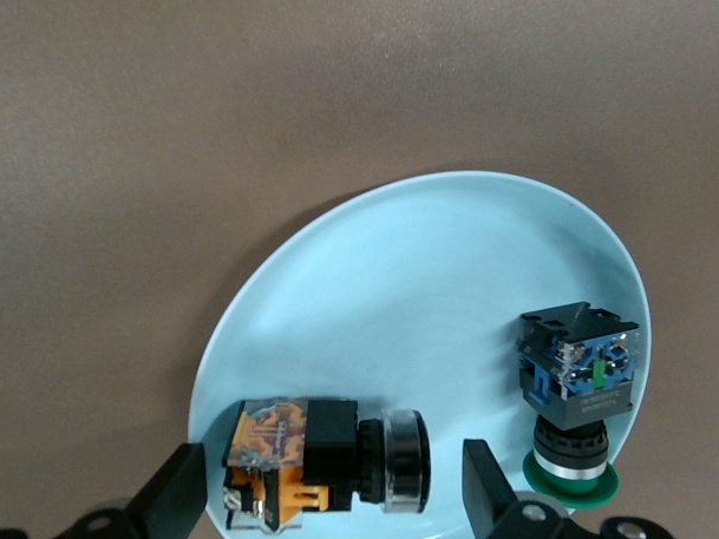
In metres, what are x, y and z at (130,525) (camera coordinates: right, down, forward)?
(-0.053, 0.059, 0.104)

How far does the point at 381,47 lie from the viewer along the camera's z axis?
0.476 ft

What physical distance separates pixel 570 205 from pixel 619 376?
0.071 metres

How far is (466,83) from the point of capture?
0.155 meters

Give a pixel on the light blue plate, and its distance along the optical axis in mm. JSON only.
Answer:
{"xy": [422, 286], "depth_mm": 173}

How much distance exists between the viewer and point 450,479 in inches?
8.13

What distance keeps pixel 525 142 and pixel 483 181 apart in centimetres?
3.3

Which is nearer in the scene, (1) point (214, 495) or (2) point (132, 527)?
(2) point (132, 527)

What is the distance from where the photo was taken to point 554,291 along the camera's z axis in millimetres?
187

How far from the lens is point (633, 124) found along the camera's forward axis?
17.5cm

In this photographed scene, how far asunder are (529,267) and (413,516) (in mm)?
125

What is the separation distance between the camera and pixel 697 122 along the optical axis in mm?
182

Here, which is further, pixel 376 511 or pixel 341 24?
pixel 376 511

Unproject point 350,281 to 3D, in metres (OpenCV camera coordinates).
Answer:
(-0.003, 0.004, 0.165)

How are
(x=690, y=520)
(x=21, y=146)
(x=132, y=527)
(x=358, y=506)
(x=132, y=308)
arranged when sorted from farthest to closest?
(x=690, y=520) → (x=358, y=506) → (x=132, y=308) → (x=21, y=146) → (x=132, y=527)

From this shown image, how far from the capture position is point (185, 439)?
171 millimetres

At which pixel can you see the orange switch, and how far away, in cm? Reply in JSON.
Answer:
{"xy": [293, 460], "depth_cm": 14.3}

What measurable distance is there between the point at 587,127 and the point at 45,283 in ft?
0.638

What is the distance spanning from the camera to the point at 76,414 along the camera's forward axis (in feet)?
0.515
